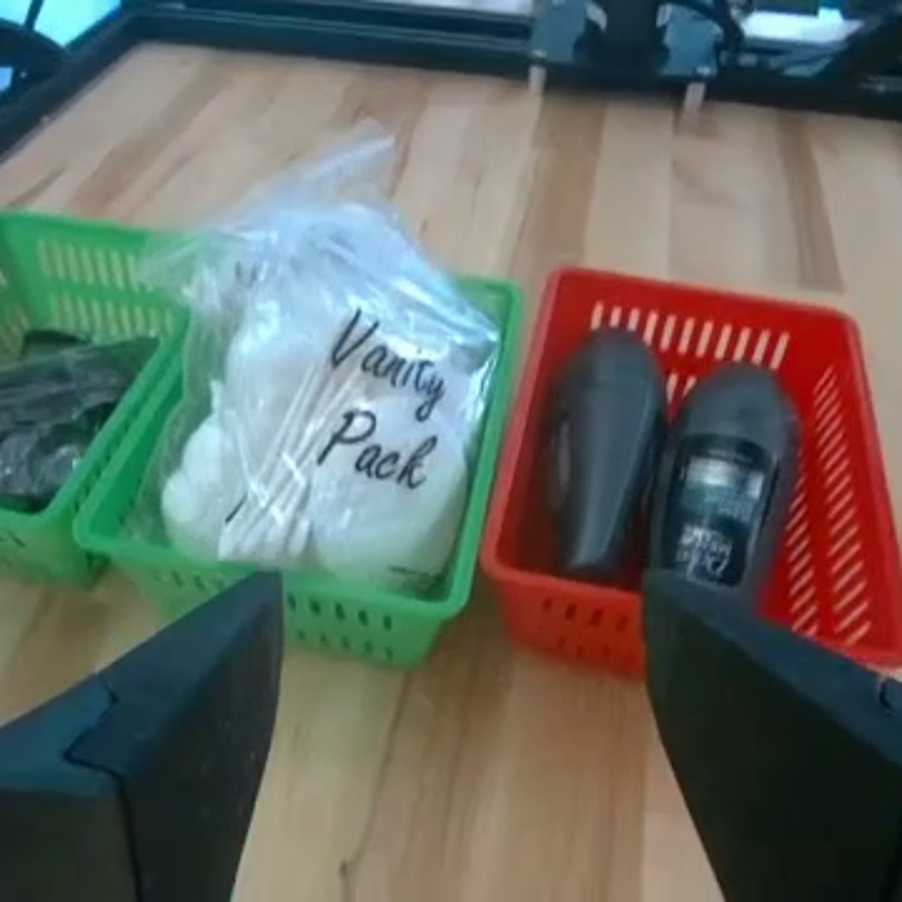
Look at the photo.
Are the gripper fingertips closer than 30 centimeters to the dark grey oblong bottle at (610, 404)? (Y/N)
Y
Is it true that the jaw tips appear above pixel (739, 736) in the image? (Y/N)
Y
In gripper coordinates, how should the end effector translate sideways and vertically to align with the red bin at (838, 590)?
12.0 centimeters right / 6.4 centimeters down
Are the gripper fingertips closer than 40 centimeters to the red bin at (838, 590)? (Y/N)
Y
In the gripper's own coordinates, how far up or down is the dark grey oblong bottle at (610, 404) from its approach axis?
2.4 centimeters down
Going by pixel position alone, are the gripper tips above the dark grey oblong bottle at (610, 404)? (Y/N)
N
